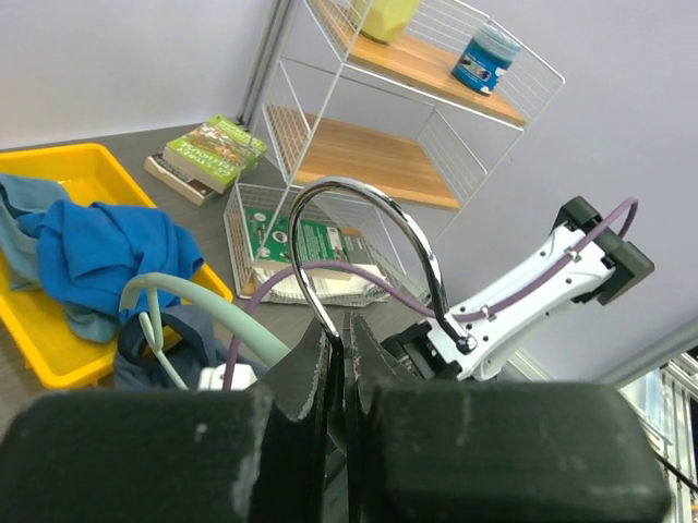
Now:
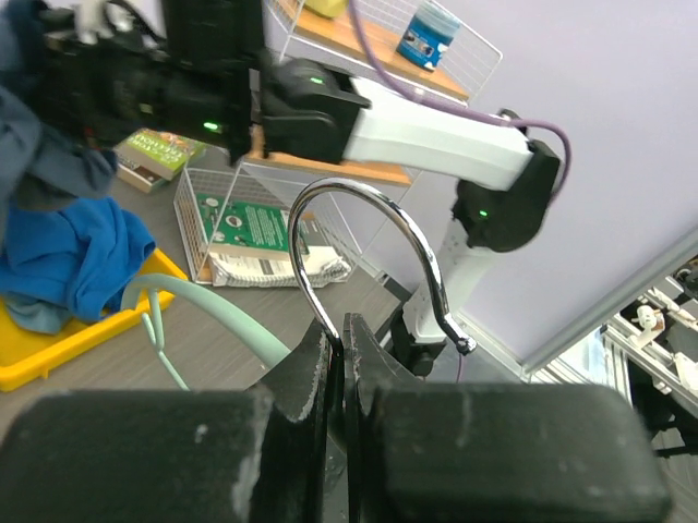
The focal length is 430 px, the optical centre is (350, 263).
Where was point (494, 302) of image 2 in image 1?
[543, 331]
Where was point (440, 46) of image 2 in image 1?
[497, 70]
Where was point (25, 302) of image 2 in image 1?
[81, 311]
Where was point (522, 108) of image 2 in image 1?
[584, 135]
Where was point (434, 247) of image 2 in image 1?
[481, 270]
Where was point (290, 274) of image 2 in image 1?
[332, 292]
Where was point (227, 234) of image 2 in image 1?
[273, 250]
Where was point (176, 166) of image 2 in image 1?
[227, 180]
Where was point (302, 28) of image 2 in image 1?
[356, 57]
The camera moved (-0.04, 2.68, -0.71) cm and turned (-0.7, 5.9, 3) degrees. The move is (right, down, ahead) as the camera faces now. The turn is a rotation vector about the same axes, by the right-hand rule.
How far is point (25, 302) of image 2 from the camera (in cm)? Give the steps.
In image 1: (81, 311)
Lens distortion: small
With the camera's turn undone = (81, 311) rotated by (0.7, -5.9, -3) degrees = (18, 325)
Disparity in y = 325 - 302 = 23 px
Pixels from centre = 325 - 263 = 62 px
Depth = (focal length · move down - pixels from centre · move ahead) / disparity = (430 · 2.68 - 62 · (-0.71)) / 23 = (1152.4 - (-44.02)) / 23 = 1196.42 / 23 = 52.0 cm
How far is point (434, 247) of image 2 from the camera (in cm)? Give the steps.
In image 1: (481, 270)
Lens distortion: small
With the camera's turn undone = (481, 270) rotated by (0.7, -5.9, -3) degrees = (434, 259)
Disparity in y = 259 - 247 = 12 px
Pixels from centre = 259 - 263 = -4 px
Depth = (focal length · move down - pixels from centre · move ahead) / disparity = (430 · 2.68 - (-4) · (-0.71)) / 12 = (1152.4 - 2.84) / 12 = 1149.56 / 12 = 95.8 cm
